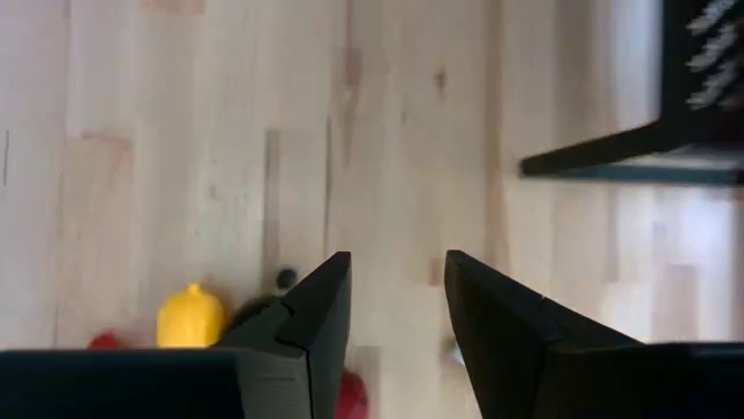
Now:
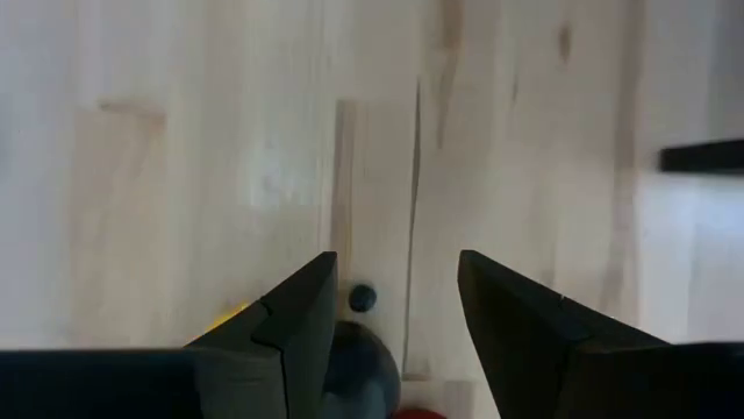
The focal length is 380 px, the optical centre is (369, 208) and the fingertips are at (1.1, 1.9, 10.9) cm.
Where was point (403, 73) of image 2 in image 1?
[314, 109]
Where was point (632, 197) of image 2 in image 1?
[500, 198]
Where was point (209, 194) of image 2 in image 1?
[168, 200]
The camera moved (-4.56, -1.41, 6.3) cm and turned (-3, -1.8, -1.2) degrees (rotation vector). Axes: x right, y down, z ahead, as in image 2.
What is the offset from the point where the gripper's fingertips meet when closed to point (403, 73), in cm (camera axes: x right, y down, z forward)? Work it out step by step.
Match in image 1: (314, 109)
Lens distortion: small
With the camera's turn undone = (314, 109) rotated by (3, 1.8, 1.2) degrees = (328, 87)
Shift in x = 328 - 403 = -75 px
Pixels from centre = 328 - 369 = -41 px
Depth = (focal length × move right - pixels from centre × move ahead) / shift = (380 × (-4.56) - (-41) × 6.3) / (-75) = (-1732.8 - (-258.3)) / (-75) = -1474.5 / (-75) = 19.7 cm
Right of the camera = (x - centre x) × depth / focal length = (403 - 369) × 19.7 / 380 = 1.8 cm
Down from the camera = (y - centre y) × depth / focal length = (73 - 208) × 19.7 / 380 = -7.0 cm
Offset = (right, down, depth) - fingertips = (1.8, -7.0, 19.7) - (1.1, 1.9, 10.9) = (0.7, -8.9, 8.8) cm
Between the fingers? no
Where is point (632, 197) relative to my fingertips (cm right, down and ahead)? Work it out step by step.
Match in image 1: (500, 198)
Lens distortion: small
With the camera's turn undone = (500, 198) rotated by (3, 1.8, 1.2) degrees = (514, 181)
Shift in x = 514 - 632 = -118 px
Pixels from centre = 514 - 369 = 145 px
Depth = (focal length × move right - pixels from centre × move ahead) / shift = (380 × (-4.56) - 145 × 6.3) / (-118) = (-1732.8 - 913.5) / (-118) = -2646.3 / (-118) = 22.4 cm
Right of the camera ≈ 15.8 cm
Down from the camera ≈ -0.6 cm
Offset = (right, down, depth) - fingertips = (15.8, -0.6, 22.4) - (1.1, 1.9, 10.9) = (14.7, -2.5, 11.5) cm
Between the fingers? no
